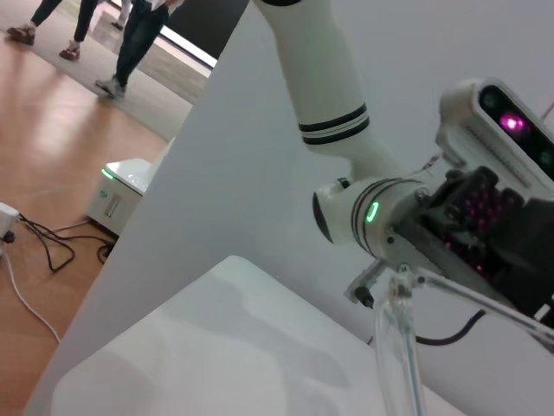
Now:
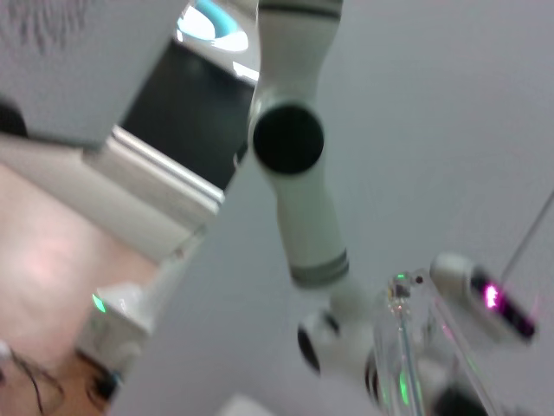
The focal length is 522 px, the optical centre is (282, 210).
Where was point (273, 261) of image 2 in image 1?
[272, 124]
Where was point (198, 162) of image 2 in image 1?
[213, 36]
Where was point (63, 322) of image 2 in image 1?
[73, 189]
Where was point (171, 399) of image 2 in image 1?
[165, 257]
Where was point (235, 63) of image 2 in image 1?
out of view
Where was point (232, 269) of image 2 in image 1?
[229, 131]
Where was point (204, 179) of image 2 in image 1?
[219, 55]
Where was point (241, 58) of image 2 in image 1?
out of view
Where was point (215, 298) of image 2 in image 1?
[210, 161]
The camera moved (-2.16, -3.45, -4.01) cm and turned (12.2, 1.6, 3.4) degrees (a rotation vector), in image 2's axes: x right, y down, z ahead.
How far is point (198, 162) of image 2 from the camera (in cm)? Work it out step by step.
In image 1: (213, 36)
Lens distortion: small
With the camera's turn undone = (213, 36) rotated by (-12.2, -1.6, -3.4) degrees = (195, 157)
Parallax in y = 157 - 162 = -5 px, too small to triangulate
Depth by eye ≈ 520.2 cm
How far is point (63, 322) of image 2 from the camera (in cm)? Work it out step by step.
In image 1: (73, 189)
Lens distortion: small
With the camera's turn undone = (73, 189) rotated by (-12.2, -1.6, -3.4) degrees = (55, 315)
Parallax in x = 55 - 63 = -8 px, too small to triangulate
Depth by eye ≈ 231.2 cm
